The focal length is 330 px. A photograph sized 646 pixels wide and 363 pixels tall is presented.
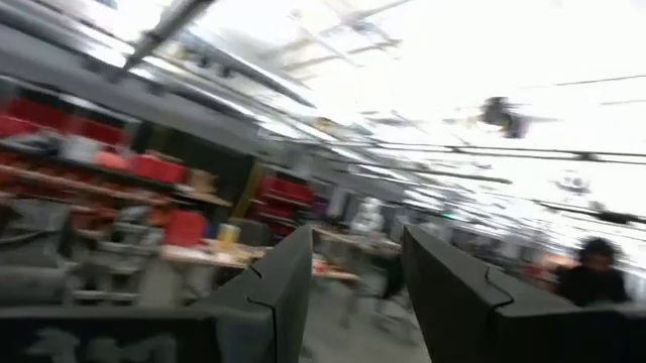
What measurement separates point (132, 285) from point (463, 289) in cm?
238.4

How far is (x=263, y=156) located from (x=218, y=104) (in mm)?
1124

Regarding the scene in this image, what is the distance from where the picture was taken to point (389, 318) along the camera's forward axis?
171.43 inches

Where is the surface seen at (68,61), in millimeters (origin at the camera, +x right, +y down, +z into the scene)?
(-3519, -1682, 4418)

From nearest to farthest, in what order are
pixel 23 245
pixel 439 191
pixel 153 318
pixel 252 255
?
1. pixel 153 318
2. pixel 23 245
3. pixel 252 255
4. pixel 439 191

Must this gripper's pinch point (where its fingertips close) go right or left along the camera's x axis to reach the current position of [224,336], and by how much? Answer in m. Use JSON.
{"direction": "left", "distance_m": 0.022}

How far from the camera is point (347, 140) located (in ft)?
19.062

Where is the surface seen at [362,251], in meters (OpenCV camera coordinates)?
(0.483, 0.859, 4.108)

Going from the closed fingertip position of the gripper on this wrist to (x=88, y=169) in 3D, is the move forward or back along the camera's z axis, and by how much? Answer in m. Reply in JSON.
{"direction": "forward", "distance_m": 1.747}

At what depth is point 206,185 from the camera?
16.513 ft

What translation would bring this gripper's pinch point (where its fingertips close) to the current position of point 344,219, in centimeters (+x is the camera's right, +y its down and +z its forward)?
(31.5, 56.0, 515.5)

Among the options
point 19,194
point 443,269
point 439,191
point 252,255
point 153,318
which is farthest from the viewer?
point 439,191

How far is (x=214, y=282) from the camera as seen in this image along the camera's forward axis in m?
2.924

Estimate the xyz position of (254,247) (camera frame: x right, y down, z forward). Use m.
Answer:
(-0.631, 0.581, 2.949)

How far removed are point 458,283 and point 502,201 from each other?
5.817m

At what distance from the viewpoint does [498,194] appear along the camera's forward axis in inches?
204.04

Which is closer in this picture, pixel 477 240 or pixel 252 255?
pixel 252 255

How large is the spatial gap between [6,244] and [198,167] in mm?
4988

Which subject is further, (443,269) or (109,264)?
(109,264)

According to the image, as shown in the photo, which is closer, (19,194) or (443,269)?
(443,269)

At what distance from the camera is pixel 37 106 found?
3582 mm

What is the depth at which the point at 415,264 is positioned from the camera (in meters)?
0.091

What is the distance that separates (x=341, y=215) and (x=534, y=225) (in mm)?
2941

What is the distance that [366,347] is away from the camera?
3431 mm

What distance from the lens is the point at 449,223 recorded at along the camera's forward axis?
5.409 metres

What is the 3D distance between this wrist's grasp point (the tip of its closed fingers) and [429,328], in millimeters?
36

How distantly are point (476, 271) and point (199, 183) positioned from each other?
5289mm
